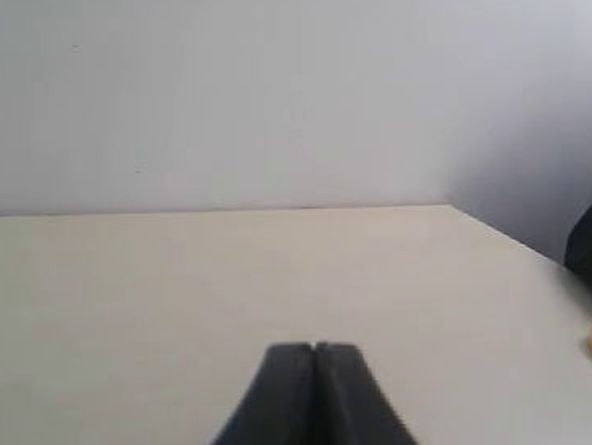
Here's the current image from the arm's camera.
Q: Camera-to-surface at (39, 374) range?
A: Roughly 52.6 cm.
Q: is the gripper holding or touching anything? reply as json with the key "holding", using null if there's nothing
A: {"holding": null}
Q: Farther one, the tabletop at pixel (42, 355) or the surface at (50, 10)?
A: The surface at (50, 10).
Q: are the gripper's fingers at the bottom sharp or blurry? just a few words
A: blurry, out of focus
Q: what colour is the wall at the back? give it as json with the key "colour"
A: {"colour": "light grey"}
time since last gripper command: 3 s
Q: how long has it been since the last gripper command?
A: it's been 3 seconds since the last gripper command.
